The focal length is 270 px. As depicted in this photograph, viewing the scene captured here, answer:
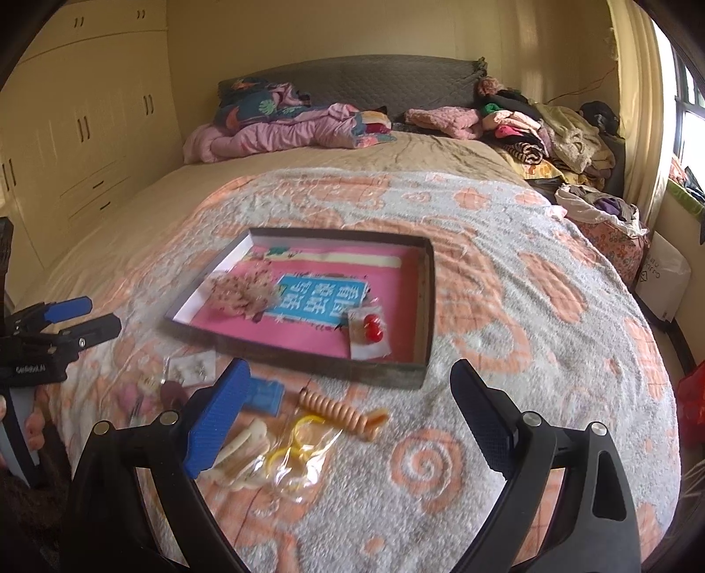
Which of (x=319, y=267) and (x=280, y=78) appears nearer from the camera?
(x=319, y=267)

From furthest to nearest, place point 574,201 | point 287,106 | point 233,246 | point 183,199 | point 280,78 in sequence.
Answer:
point 280,78
point 287,106
point 574,201
point 183,199
point 233,246

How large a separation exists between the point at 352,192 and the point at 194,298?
0.447 m

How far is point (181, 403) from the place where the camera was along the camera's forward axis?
211 mm

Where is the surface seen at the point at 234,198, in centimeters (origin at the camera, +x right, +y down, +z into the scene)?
(-32.2, -25.2, 67.5)

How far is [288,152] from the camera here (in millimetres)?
1176

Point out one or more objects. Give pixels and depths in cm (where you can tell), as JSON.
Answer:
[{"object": "cream clip", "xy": [242, 454], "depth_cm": 17.6}, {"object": "wardrobe", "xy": [88, 122]}, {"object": "earring packet", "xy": [191, 368], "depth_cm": 24.7}, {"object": "orange spiral tie", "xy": [339, 412]}, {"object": "floral scrunchie", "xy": [241, 292], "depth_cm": 31.1}]

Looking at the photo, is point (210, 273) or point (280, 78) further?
point (280, 78)

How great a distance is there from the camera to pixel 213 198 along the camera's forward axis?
69.0 centimetres

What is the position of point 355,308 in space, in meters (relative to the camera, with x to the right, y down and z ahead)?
(0.006, 0.022, 0.312)

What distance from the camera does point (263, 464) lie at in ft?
0.565

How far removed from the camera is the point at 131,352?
27.3cm

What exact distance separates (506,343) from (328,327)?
20.3 centimetres

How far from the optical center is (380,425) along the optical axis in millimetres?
206

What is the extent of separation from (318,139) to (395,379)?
126.4cm

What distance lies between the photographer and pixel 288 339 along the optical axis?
0.289m

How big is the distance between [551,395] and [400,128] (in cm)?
179.2

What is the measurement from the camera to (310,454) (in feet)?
0.618
